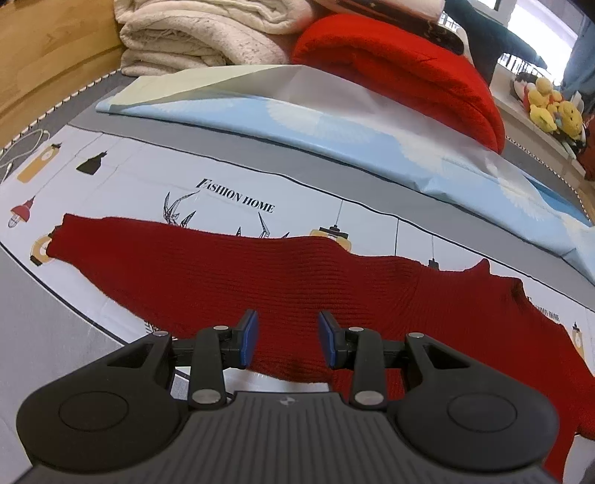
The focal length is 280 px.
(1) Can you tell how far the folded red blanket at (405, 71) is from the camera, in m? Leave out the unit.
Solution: 0.463
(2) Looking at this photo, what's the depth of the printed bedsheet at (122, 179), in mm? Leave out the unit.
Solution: 391
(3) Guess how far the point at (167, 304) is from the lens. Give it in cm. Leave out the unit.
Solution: 28.6
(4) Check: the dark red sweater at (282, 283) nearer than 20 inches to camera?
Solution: Yep
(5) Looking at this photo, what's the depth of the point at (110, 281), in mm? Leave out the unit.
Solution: 286
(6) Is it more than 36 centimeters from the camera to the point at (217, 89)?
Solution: Yep
